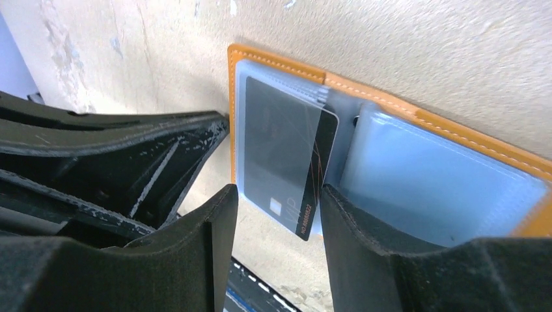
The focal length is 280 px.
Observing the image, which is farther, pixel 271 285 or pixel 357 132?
pixel 271 285

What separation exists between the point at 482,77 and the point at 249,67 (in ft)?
0.317

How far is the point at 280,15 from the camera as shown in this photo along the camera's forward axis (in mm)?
130

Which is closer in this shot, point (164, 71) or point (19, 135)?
point (19, 135)

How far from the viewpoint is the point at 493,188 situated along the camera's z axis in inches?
3.67

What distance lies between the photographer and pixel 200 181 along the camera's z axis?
256 mm

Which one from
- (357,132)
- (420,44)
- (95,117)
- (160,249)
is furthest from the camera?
(95,117)

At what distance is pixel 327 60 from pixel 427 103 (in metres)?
0.046

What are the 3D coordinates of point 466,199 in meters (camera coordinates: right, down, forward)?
(0.066, 0.014, 0.100)

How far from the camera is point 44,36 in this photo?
339 millimetres

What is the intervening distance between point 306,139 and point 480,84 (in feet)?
0.228

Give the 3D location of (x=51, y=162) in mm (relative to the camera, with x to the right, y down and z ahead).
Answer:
(-100, 1, 122)

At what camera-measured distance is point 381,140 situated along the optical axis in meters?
0.114

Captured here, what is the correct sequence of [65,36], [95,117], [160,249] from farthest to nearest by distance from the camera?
[65,36]
[95,117]
[160,249]

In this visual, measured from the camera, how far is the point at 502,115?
9.5 cm

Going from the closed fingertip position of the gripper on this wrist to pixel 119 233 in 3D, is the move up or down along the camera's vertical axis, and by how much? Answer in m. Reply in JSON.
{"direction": "down", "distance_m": 0.023}

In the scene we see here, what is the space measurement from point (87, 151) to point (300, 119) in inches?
3.77

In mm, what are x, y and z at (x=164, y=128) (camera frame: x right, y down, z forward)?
(-63, -17, 151)

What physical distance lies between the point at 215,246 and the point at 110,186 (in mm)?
84

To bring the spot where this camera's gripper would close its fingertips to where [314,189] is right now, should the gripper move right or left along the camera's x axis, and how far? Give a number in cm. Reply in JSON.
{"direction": "right", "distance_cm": 1.9}

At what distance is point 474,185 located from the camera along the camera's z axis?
0.097 m

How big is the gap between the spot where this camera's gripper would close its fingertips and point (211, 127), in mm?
58

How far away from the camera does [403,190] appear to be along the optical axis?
11.6cm

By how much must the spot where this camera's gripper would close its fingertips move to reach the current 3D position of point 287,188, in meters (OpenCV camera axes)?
(0.005, 0.001, 0.009)

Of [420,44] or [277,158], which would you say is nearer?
[420,44]

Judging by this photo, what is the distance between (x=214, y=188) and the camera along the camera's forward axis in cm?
24.5

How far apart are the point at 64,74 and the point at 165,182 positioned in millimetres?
309
